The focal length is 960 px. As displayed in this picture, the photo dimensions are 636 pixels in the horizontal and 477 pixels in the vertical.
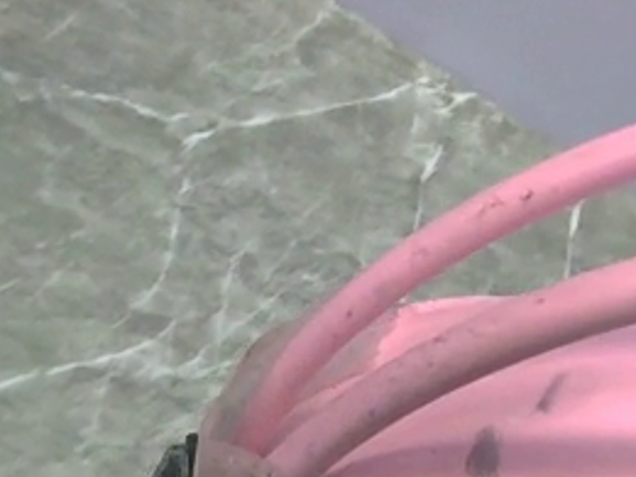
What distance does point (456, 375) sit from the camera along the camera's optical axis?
9.7 cm

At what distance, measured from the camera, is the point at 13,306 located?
439mm

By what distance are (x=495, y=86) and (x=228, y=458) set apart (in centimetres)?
54.9

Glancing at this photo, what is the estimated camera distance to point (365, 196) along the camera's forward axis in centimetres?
55.3

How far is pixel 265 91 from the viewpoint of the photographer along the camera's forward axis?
564mm

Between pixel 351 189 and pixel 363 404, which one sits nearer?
pixel 363 404

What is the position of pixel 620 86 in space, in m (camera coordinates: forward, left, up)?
(0.593, -0.180, 0.089)

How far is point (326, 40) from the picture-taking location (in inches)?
23.79

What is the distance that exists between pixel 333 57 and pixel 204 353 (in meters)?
0.222

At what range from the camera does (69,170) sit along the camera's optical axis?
0.488 m

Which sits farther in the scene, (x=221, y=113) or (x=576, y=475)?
(x=221, y=113)

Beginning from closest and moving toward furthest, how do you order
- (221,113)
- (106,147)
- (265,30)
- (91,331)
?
(91,331)
(106,147)
(221,113)
(265,30)

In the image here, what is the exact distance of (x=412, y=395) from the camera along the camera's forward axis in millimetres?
97

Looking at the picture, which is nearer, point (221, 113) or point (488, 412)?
point (488, 412)

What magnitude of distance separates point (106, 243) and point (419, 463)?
1.296 feet

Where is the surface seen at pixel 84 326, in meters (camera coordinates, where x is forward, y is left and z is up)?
(0.447, 0.110, -0.042)

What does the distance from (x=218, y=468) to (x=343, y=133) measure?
473 mm

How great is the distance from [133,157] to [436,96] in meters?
0.208

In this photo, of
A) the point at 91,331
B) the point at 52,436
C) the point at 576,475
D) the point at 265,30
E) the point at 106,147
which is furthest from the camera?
the point at 265,30

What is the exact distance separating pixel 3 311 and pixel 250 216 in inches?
5.60

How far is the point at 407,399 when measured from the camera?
0.097 metres

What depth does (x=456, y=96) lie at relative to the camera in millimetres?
624

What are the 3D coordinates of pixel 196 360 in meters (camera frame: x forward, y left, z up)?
(0.459, 0.059, -0.059)
